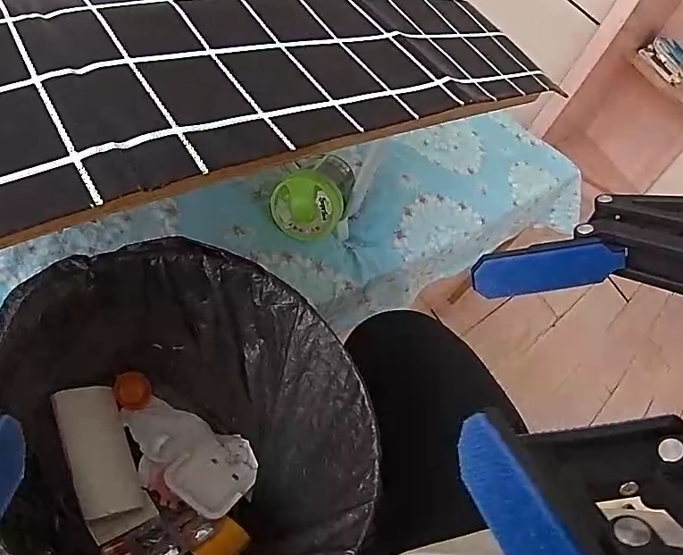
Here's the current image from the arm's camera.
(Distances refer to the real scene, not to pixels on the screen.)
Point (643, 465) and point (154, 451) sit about 12.1 inches from each other.
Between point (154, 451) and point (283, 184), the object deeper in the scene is point (283, 184).
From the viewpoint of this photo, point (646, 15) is 51.1 inches away.
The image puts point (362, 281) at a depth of 21.6 inches.
